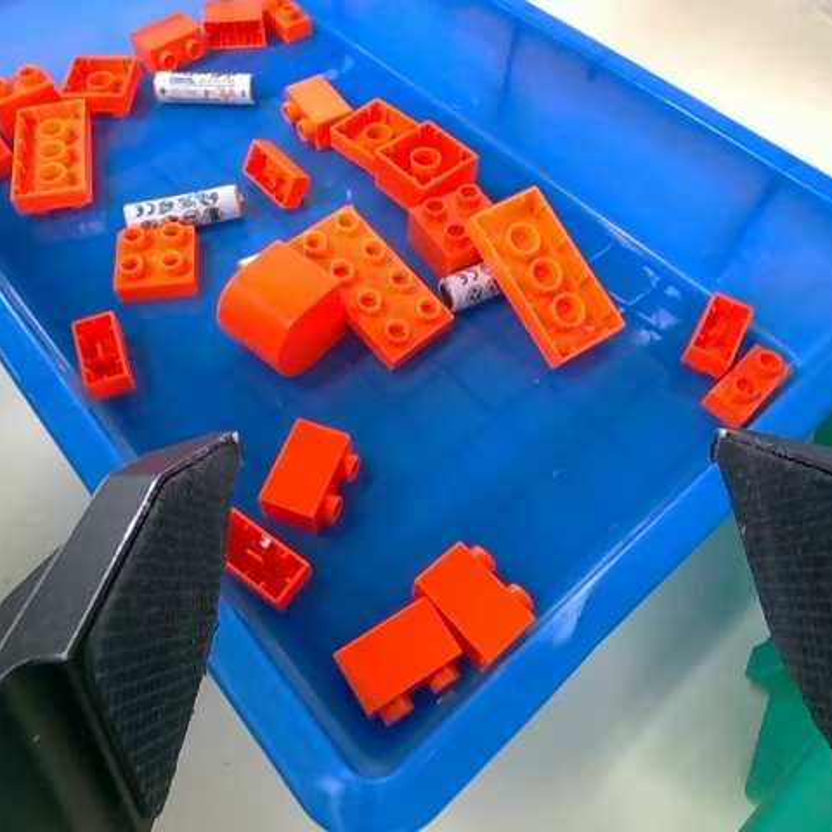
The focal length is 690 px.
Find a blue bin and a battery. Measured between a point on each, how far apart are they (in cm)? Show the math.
Blue bin: at (572, 468), depth ≈ 21.7 cm
Battery: at (175, 87), depth ≈ 30.0 cm
Gap in the image plane ≈ 22.2 cm
Depth gap = 30.0 - 21.7 = 8.3 cm
Total distance = √(gap in the image plane² + depth gap²) = √(22.2² + 8.3²) = 23.7 cm
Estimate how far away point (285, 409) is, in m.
0.226
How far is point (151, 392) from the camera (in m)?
0.228
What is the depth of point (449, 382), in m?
0.234
